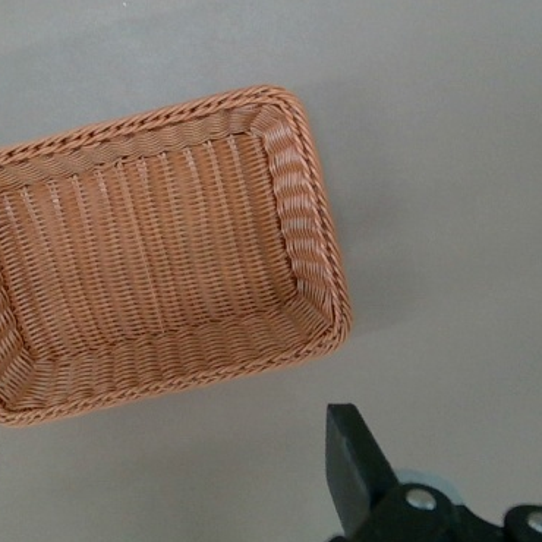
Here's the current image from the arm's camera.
How big is the sideways gap from the hand to the brown basket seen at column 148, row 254, and which way? Report lengths in cm. Left 3.6 cm.
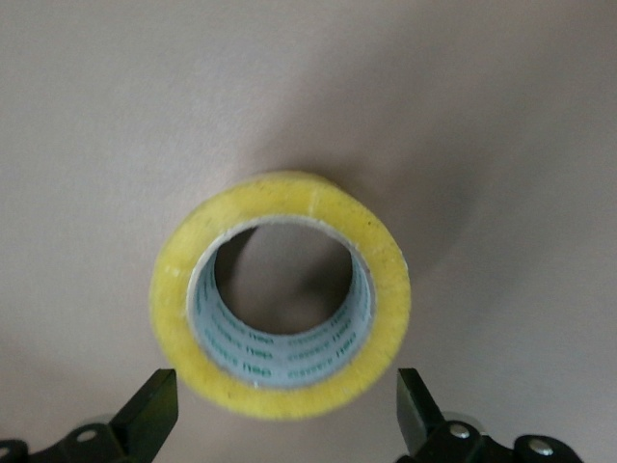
How big is the sideways gap from the hand to the tape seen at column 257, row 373, and which way? Report lengths in cm. Left 1.4 cm.
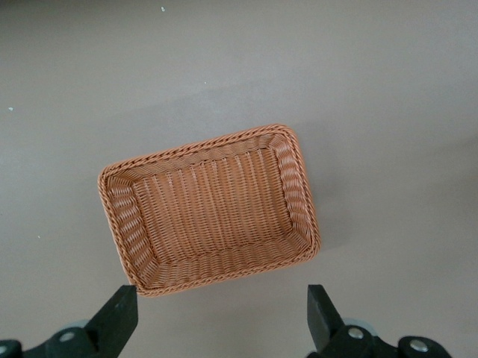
How big is the sideways gap from the hand to the brown basket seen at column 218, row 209, and which way? Report lengths in cm. Left 3.4 cm.
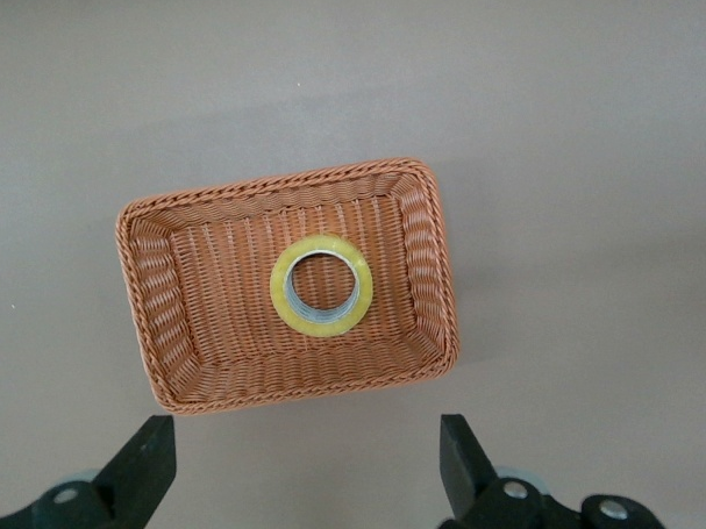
How big is the sideways gap from the hand to the brown basket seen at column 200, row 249, and which way? Report lengths in cm. Left 15.2 cm.
